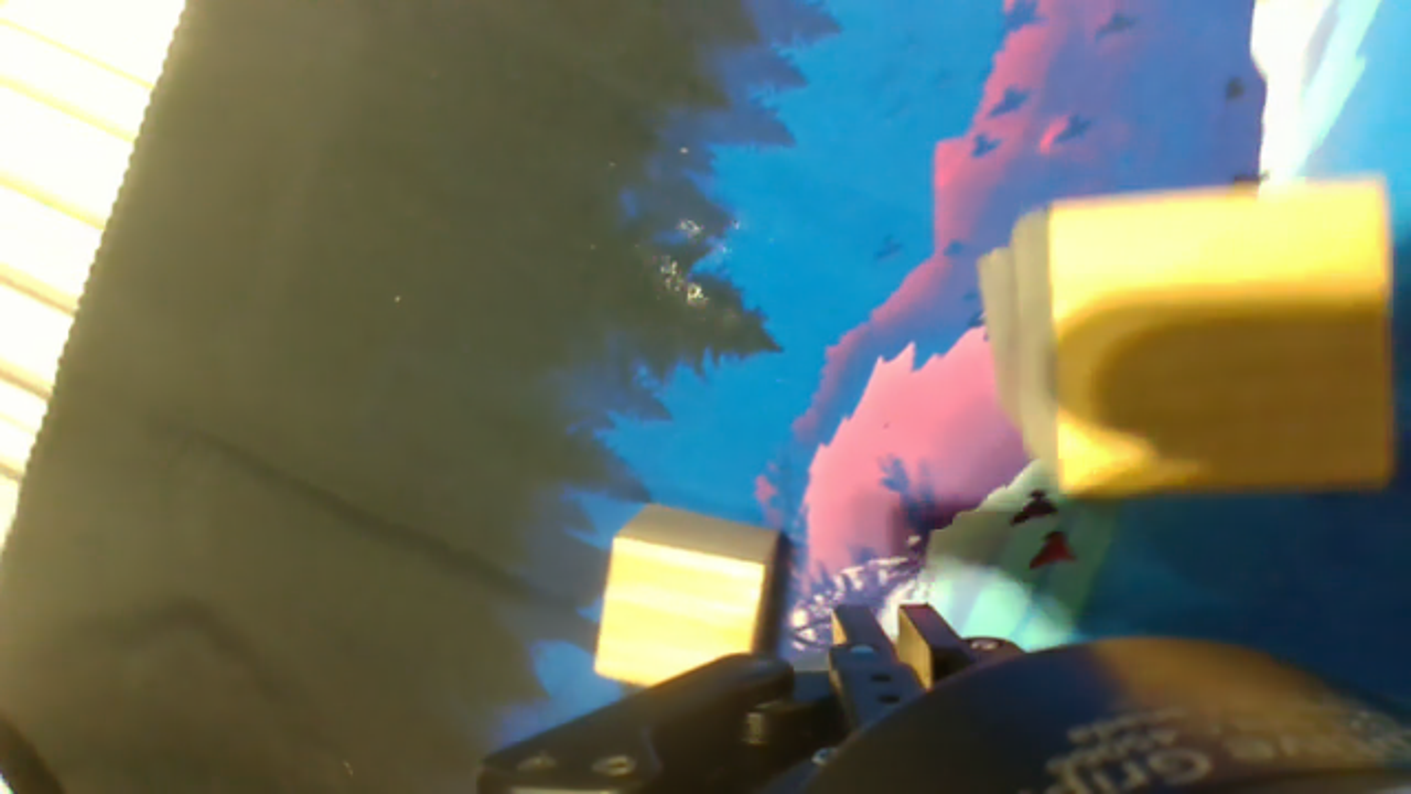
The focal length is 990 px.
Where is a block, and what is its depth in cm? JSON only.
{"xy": [688, 605], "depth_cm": 39.1}
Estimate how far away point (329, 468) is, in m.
0.471
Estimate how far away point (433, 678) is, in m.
0.473
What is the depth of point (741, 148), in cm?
42.7
